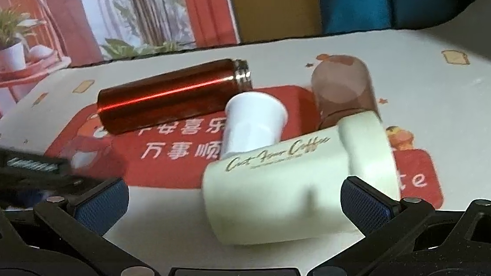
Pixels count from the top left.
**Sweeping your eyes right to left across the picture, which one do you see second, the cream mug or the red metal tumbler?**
The red metal tumbler

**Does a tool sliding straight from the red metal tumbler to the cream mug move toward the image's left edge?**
No

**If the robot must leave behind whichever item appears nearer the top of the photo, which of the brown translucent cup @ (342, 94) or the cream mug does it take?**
The cream mug

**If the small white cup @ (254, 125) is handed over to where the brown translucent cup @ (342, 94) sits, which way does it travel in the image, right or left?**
Right

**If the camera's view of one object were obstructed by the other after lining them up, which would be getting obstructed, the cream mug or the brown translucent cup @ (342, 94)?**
The brown translucent cup

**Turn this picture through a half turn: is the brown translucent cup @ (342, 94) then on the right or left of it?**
Left

